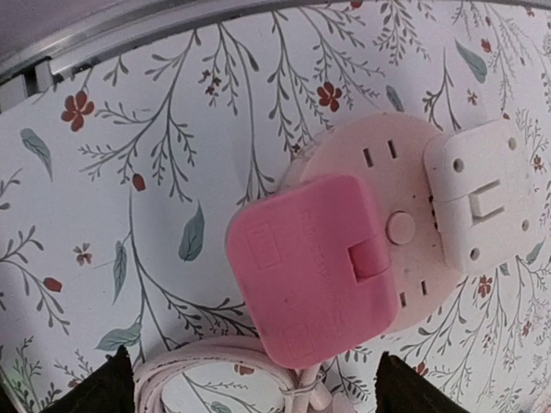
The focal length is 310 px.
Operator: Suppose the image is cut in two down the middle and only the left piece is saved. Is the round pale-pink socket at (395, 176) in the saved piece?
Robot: no
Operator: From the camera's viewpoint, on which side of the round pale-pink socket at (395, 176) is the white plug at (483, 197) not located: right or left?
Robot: left
